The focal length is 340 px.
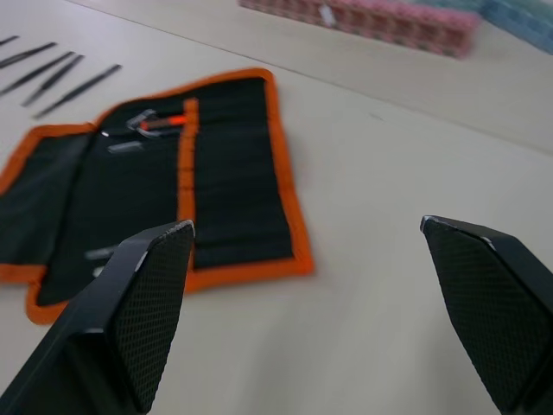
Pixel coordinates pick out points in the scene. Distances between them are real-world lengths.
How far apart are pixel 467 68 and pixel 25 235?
37.8 centimetres

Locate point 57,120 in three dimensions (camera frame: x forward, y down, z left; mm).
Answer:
(333, -86, 219)

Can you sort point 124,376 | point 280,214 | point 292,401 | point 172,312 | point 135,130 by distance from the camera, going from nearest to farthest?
point 124,376 < point 172,312 < point 292,401 < point 280,214 < point 135,130

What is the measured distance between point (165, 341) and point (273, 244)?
0.401 feet

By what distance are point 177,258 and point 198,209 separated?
0.134m

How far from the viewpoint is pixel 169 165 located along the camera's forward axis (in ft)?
0.823

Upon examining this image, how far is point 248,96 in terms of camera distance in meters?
0.296

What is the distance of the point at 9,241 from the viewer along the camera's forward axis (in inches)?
8.68

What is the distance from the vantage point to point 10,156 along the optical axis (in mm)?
280

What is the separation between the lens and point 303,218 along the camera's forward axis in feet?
0.692

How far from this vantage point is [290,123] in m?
0.276

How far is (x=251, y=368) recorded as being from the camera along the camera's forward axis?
15.7 cm

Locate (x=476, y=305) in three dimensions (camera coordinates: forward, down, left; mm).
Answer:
(76, 23, -45)

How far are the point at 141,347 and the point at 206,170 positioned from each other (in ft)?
0.613

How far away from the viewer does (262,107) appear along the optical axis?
0.283 meters

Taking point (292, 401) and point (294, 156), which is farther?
point (294, 156)

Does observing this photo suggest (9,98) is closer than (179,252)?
No

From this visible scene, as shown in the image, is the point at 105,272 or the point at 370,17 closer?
the point at 105,272

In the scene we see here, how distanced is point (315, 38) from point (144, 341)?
387 millimetres

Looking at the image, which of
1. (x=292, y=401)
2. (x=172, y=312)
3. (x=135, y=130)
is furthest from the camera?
(x=135, y=130)

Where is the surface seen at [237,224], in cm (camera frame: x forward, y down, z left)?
(21.0, 1.1, 2.5)

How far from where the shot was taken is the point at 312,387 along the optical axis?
14.8cm

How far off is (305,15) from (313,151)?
249mm
